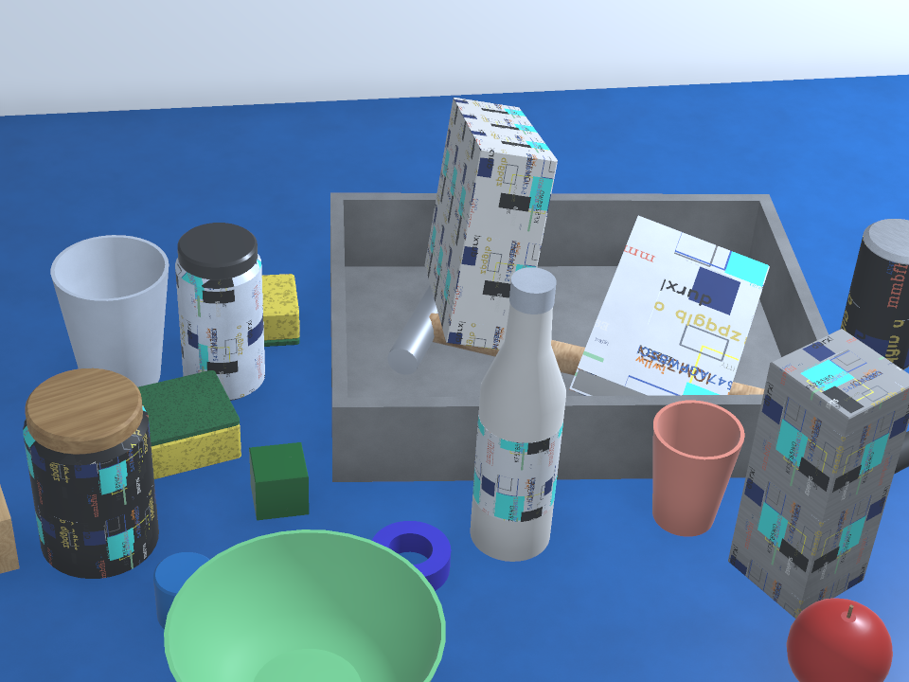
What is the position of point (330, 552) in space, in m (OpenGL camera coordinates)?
(-0.085, -0.146, -1.084)

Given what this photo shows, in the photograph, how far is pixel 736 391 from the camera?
1.285 m

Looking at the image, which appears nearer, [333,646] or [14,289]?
[333,646]

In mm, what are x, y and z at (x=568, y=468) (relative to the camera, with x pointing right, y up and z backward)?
(89, -99, -1224)

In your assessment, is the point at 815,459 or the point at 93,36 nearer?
the point at 815,459

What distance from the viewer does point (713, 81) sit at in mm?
1769

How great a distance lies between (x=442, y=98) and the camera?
5.617ft

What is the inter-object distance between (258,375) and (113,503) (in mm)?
236

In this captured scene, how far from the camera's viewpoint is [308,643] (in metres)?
1.079

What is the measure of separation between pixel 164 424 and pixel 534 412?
303mm

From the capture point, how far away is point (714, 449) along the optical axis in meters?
1.189

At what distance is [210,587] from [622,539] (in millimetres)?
316

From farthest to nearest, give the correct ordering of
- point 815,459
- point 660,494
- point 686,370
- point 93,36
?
1. point 93,36
2. point 686,370
3. point 660,494
4. point 815,459

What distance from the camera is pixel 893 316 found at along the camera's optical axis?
4.315 ft

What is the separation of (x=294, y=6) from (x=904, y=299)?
2.288 ft

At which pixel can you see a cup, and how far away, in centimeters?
(117, 321), 122.3 centimeters

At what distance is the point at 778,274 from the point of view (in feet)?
4.502

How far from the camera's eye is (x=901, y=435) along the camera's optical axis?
1070mm

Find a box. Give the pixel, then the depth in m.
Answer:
(486, 218), 1.187 m
